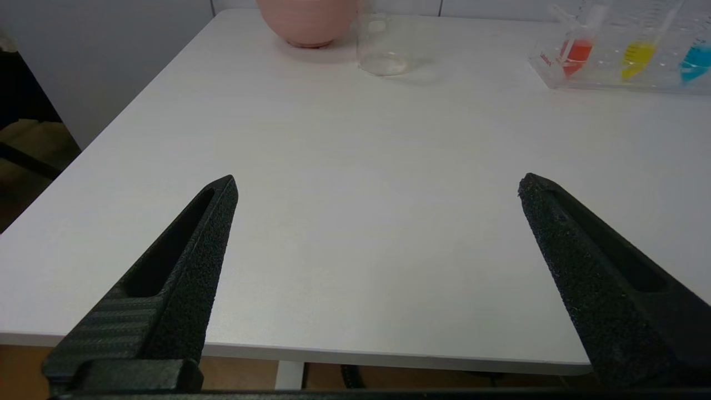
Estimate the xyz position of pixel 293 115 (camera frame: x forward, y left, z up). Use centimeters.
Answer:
(38.5, 6.3, 8.8)

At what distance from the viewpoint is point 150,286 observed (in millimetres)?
80

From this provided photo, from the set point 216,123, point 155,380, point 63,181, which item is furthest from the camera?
point 216,123

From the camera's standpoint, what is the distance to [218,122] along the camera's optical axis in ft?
1.23

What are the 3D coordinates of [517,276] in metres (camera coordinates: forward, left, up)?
(0.245, -0.114, -0.055)

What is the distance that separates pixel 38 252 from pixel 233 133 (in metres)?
0.18

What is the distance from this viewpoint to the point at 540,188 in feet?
0.35

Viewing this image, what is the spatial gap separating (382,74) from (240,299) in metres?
0.34

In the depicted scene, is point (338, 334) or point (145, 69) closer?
point (338, 334)

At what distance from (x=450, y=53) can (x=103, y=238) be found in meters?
0.46

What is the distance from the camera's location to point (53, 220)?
0.28 metres

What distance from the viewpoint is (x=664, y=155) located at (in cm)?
34.7

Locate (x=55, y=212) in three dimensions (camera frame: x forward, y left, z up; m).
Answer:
(0.284, 0.237, -0.012)

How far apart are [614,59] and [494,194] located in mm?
293

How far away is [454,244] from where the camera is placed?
0.867ft

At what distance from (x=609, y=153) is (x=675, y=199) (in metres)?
0.07

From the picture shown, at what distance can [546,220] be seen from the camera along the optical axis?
4.08 inches

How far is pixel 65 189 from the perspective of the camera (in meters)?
0.30

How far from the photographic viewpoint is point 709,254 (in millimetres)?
262

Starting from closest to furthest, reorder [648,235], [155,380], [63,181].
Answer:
[155,380] < [648,235] < [63,181]

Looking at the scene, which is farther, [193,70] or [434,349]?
[193,70]

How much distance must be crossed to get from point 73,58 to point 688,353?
0.95 m

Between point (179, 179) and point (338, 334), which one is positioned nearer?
point (338, 334)
